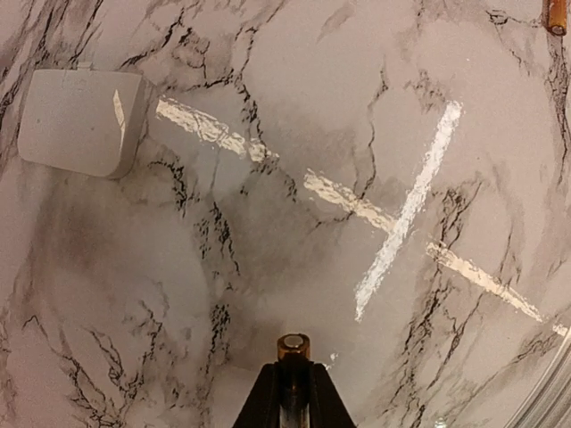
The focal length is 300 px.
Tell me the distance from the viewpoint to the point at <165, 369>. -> 10.4 cm.
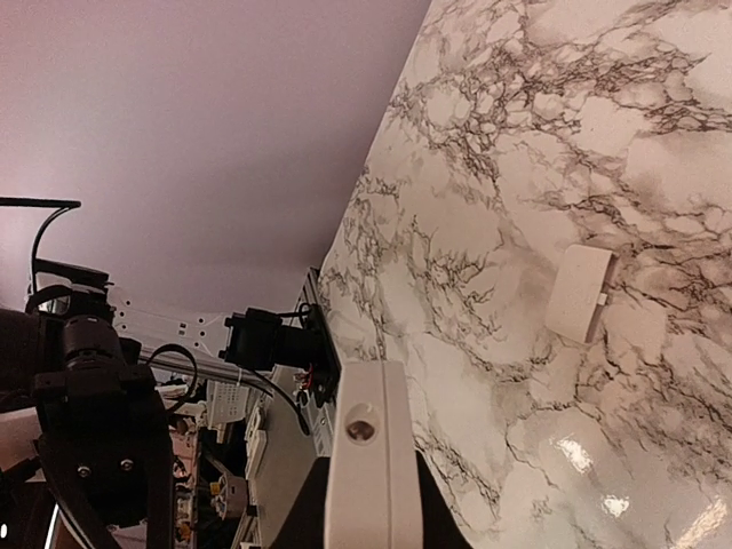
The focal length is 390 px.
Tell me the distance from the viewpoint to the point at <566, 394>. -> 20.1 cm.
